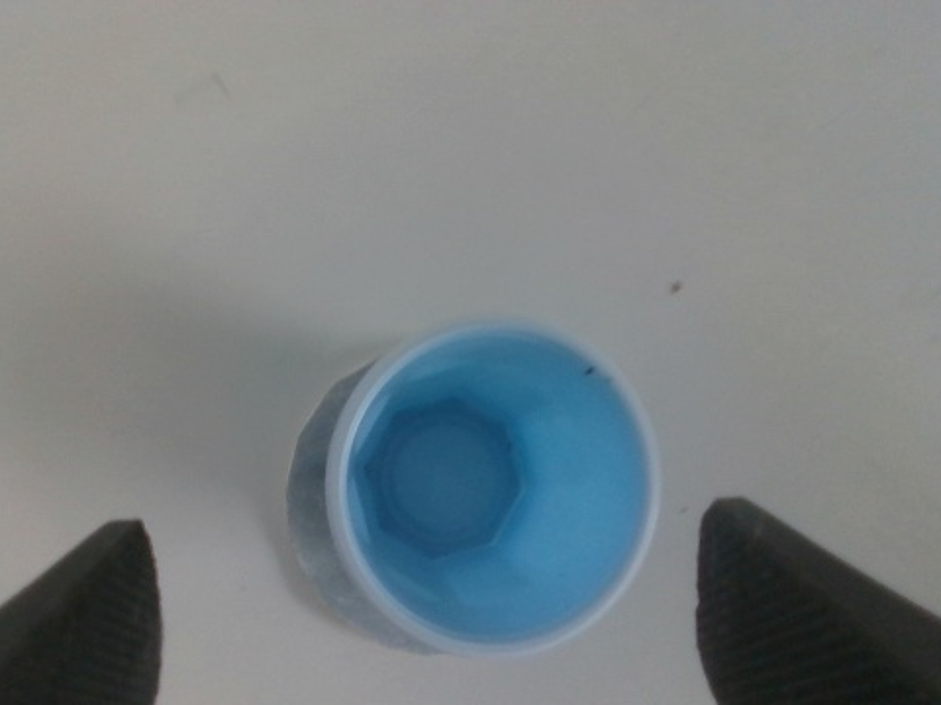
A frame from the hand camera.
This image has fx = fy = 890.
Q1. The cup seen at (473, 478) — depth? (Unit: inches) Use a full sentence.
A1. By my estimate, the cup seen at (473, 478) is 10.0 inches from the camera.

Q2. Which side would I find the cup seen at (473, 478) on relative to my fingers, left or right? Use a full sentence.
A2. Aligning the TCP with the cup seen at (473, 478) requires a shift to the right.

